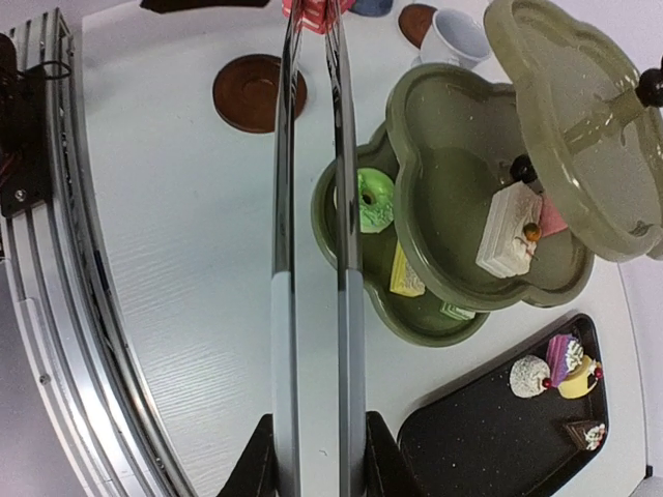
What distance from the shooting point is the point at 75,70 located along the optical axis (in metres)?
0.343

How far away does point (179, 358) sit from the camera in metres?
0.319

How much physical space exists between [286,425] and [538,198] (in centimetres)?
25.2

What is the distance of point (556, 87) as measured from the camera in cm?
15.8

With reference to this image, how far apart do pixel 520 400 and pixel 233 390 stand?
354 mm

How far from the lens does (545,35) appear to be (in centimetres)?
16.9

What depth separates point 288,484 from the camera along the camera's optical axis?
0.064 m

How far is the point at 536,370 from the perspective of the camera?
365 mm

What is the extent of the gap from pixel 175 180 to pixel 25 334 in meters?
0.235

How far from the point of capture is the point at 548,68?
0.160 meters

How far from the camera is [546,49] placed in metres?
0.166

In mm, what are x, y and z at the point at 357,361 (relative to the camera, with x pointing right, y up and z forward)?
(7, -25, 76)

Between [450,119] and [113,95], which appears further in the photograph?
[113,95]

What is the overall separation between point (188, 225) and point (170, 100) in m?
0.154

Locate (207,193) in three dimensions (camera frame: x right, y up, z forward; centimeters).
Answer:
(-12.1, 5.8, 35.4)

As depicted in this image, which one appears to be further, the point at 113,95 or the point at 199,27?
the point at 199,27

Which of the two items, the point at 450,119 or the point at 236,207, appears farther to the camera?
the point at 236,207

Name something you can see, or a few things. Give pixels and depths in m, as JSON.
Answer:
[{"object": "black tray", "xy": [487, 446], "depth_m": 0.366}, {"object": "white cake", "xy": [508, 231], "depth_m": 0.225}]
